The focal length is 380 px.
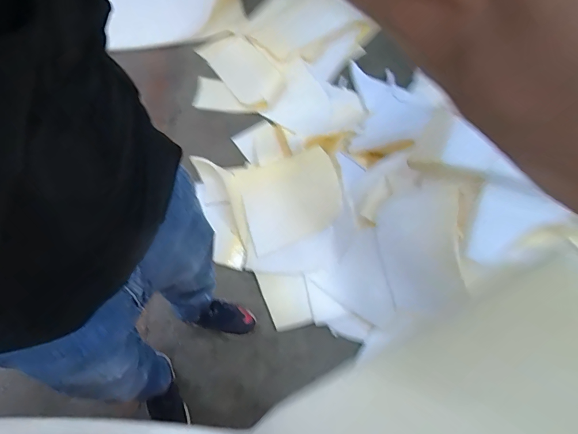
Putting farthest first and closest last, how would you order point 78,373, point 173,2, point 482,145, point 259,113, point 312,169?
point 173,2, point 259,113, point 312,169, point 482,145, point 78,373

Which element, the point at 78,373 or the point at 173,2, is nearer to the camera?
the point at 78,373

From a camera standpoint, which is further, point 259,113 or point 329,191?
point 259,113

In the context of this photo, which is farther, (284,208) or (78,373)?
(284,208)

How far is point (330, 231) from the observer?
1.320m

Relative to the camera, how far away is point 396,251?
1158 millimetres

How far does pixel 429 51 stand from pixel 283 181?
4.084 feet

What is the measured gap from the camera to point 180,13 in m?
1.997

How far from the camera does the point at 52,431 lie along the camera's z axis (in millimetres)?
416

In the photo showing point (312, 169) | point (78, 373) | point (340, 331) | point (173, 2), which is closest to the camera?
point (78, 373)

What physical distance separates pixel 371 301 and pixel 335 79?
43.25 inches

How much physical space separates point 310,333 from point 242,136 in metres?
0.842

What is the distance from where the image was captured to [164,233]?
0.533 m

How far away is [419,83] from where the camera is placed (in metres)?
1.645

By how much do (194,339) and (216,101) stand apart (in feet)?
3.415

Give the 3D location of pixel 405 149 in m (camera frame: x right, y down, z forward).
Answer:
(0.351, -0.205, 1.207)

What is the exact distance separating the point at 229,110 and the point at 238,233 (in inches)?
24.99

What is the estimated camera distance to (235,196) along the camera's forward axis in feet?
4.489

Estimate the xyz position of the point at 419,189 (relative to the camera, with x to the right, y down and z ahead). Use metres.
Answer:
(0.360, -0.075, 1.104)

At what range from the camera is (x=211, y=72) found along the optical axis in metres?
1.783

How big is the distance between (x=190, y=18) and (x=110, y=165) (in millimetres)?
1941

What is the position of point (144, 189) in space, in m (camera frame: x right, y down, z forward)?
(-0.161, -0.031, 0.418)

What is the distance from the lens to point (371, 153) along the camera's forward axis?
4.586 feet
